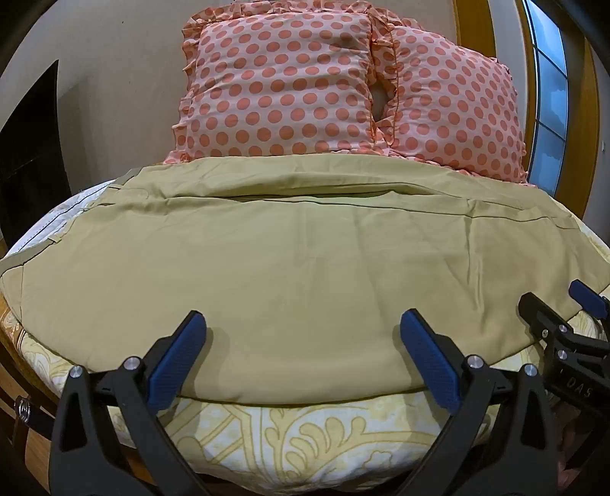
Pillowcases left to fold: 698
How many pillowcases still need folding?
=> There are 698 pillowcases left to fold.
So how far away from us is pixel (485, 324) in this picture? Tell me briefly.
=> The z-distance from the camera to pixel (485, 324) is 10.3cm.
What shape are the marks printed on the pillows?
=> Round, like dots
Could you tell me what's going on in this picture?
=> A wide-angle view shows a bed with a khaki cloth spread over a cream and yellow patterned sheet, and frilly pink pillows at the far end. Black gripper fingers with blue pads reach in from the bottom and right edges. A window with a wooden frame is on the right.
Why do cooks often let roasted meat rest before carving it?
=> Resting helps the meat hold on to its juices when it is cut.
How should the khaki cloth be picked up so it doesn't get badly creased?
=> Pinch it gently by an edge and lift it slowly so it hangs freely.
